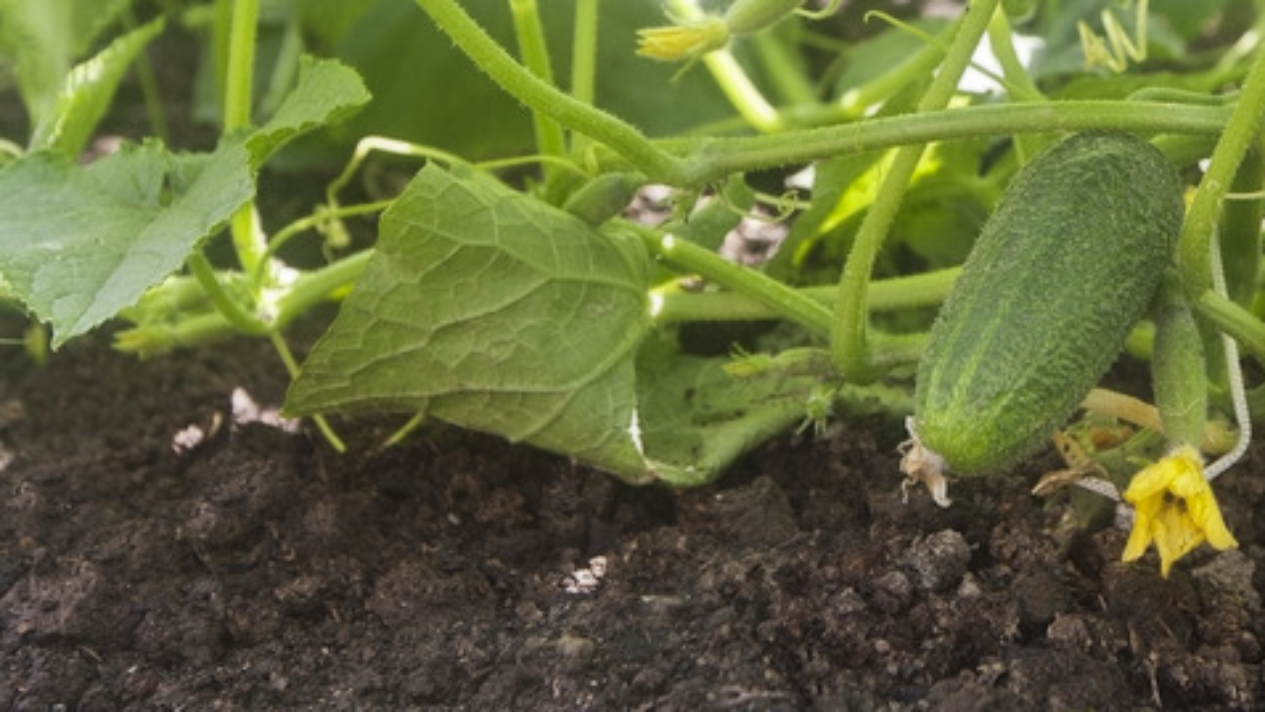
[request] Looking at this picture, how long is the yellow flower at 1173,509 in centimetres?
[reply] about 3 centimetres
